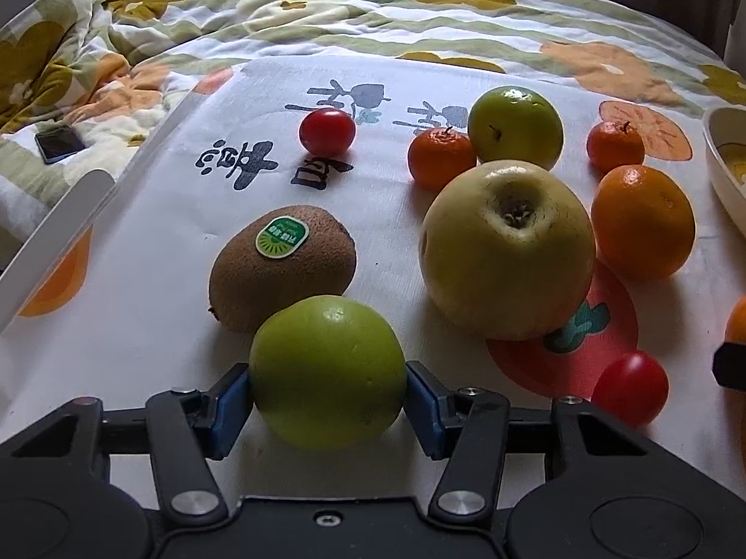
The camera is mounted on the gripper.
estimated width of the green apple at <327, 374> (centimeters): 4.6
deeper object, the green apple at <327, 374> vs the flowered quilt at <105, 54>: flowered quilt
